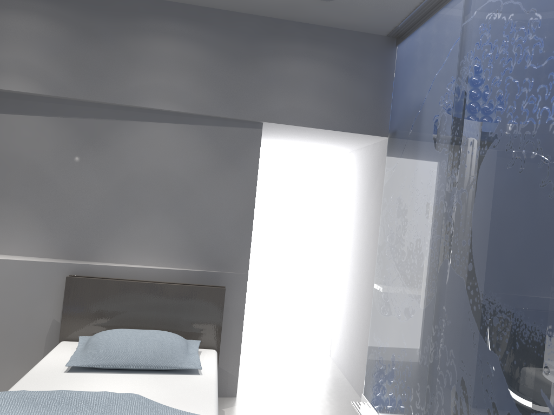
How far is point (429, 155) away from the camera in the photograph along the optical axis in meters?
2.84

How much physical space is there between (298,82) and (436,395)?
2.23m

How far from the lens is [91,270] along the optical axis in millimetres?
3212

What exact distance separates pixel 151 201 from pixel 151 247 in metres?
0.33

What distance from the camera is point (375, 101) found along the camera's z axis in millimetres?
3568

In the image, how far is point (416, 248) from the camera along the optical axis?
289cm

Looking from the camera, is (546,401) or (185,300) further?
(185,300)

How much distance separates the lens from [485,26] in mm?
2305

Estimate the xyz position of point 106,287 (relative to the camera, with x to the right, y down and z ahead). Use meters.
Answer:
(-1.11, 0.52, 3.13)

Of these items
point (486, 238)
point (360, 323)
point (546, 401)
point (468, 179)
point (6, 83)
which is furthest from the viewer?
point (360, 323)

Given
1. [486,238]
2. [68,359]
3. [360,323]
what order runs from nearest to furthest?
1. [486,238]
2. [68,359]
3. [360,323]

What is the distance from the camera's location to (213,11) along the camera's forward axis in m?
3.37

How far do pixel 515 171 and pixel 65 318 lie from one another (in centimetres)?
273

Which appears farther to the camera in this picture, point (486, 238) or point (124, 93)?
point (124, 93)

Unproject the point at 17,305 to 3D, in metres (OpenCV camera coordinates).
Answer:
(-1.68, 0.64, 3.11)

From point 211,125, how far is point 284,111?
530mm

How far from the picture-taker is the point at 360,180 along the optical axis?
13.9 ft

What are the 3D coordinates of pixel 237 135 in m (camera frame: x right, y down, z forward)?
(-0.29, -0.52, 3.45)

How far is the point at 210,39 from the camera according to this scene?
3367 millimetres

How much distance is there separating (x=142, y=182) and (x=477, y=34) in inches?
89.9

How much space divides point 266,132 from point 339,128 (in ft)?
2.17

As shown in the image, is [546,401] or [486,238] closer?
[546,401]

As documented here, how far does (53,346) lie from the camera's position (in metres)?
3.17
